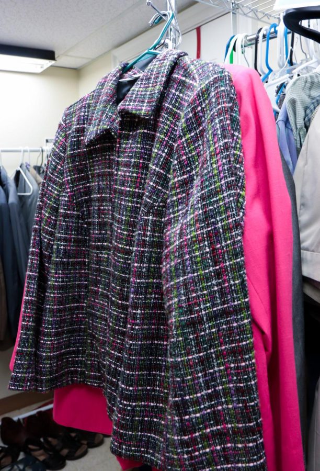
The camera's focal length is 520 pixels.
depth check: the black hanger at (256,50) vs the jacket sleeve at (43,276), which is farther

The black hanger

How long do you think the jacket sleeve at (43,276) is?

56.1 centimeters

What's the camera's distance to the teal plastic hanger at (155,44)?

107.1 centimeters

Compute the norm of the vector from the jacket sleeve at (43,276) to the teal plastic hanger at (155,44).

53.3 centimeters

